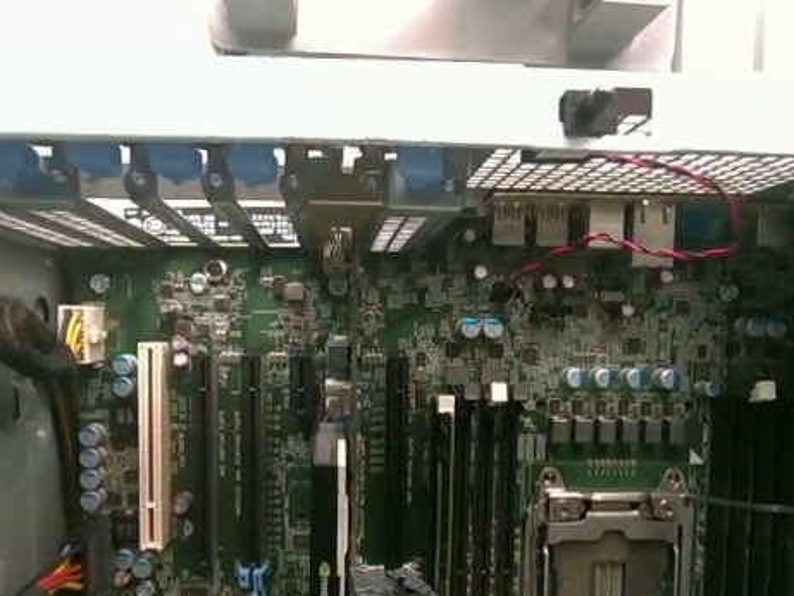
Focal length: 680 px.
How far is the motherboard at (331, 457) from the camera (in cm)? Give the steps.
Physical size ~ 27.2 cm
Opposite edges: (82, 465), (710, 446)
Size in pixels = sqrt((710 - 82)**2 + (465 - 446)**2) = 628 px
Distance from the camera = focal length * physical size / size in pixels = 680 * 27.2 / 628 = 29.5 cm
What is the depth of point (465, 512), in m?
0.293
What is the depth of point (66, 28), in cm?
29.1
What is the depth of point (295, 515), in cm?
29.4
